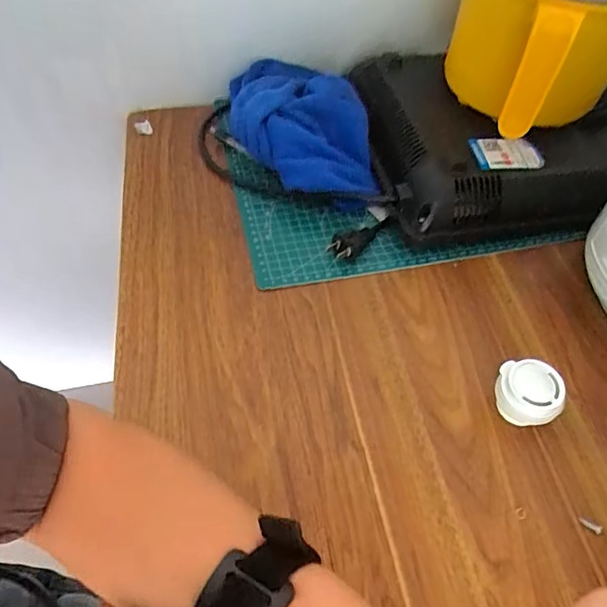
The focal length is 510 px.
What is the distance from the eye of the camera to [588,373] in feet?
1.34

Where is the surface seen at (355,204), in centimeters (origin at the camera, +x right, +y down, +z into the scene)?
(5.0, -9.6, 49.2)

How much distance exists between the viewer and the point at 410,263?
18.51 inches

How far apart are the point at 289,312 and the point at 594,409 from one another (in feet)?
0.81

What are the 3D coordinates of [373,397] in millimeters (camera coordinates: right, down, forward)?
(53, 72, 388)

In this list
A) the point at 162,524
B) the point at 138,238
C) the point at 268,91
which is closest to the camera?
the point at 162,524

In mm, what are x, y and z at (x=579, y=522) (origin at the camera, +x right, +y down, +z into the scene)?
(183, 145, 339)

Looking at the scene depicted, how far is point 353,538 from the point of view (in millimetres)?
327

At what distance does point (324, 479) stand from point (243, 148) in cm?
35.7

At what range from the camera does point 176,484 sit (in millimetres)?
259

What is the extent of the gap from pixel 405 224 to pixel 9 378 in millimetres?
339

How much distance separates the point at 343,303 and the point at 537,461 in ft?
0.62

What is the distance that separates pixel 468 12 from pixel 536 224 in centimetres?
21.5

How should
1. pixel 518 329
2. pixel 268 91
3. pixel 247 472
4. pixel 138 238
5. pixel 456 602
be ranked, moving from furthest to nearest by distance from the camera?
pixel 268 91, pixel 138 238, pixel 518 329, pixel 247 472, pixel 456 602

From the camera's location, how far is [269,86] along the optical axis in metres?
0.55

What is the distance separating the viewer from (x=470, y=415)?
1.251ft

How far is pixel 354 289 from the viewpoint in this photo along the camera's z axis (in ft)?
1.47

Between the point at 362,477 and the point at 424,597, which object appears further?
the point at 362,477

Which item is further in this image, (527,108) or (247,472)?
(527,108)

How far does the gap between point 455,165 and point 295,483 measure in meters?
0.30

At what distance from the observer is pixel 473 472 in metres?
0.35

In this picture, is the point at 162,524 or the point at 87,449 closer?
the point at 162,524

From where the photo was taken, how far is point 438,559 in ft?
1.06
